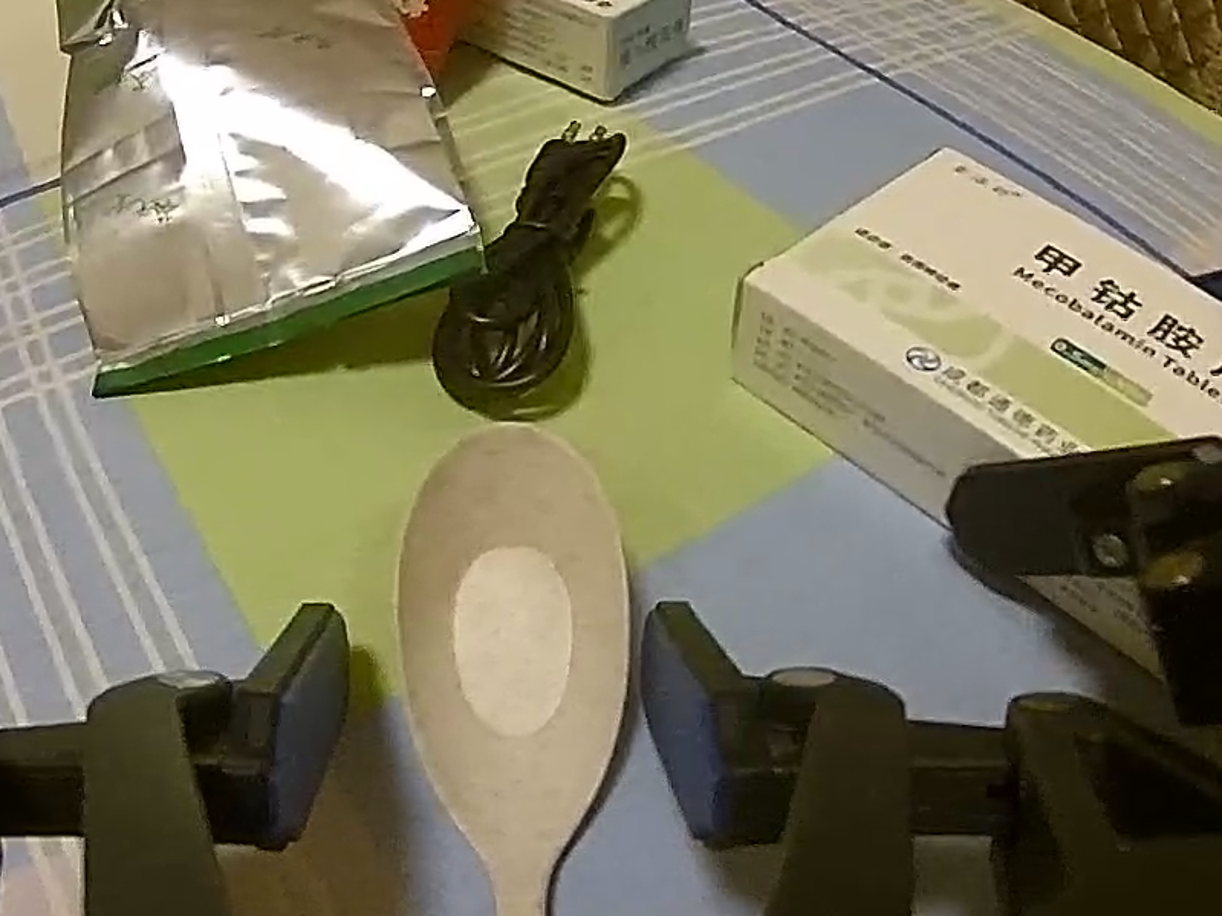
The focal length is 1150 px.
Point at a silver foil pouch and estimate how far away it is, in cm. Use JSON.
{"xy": [245, 147], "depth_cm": 22.5}
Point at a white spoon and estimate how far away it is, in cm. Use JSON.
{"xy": [516, 649], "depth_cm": 15.8}
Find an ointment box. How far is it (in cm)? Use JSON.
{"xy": [581, 9], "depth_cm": 28.4}
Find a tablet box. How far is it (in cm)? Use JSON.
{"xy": [1025, 315], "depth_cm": 19.2}
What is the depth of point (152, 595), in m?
0.182
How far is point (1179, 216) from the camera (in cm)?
26.2
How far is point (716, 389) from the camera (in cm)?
21.8
